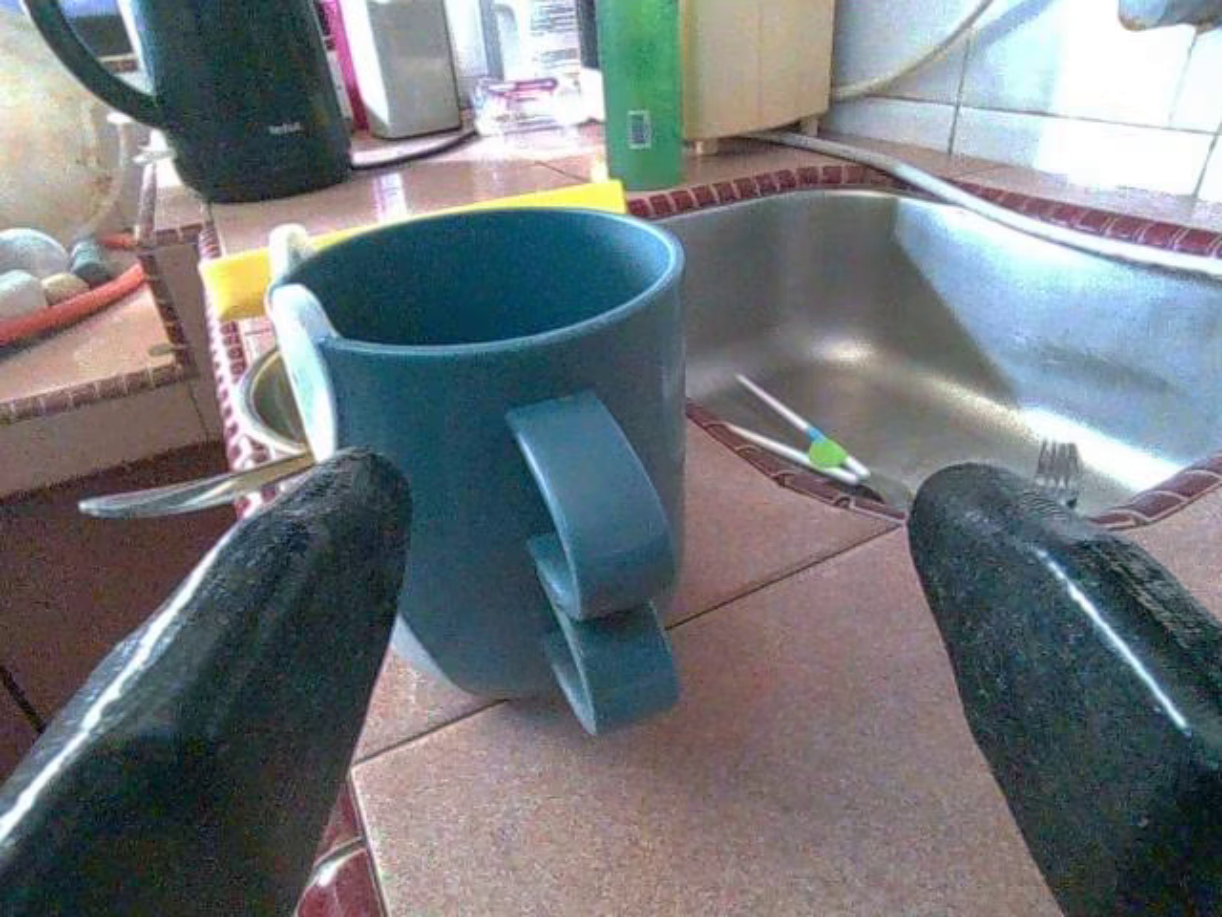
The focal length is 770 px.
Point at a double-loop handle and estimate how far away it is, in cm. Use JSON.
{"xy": [608, 501], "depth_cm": 11.2}
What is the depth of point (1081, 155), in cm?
51.2
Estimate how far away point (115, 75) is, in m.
0.633
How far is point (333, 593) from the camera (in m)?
0.074
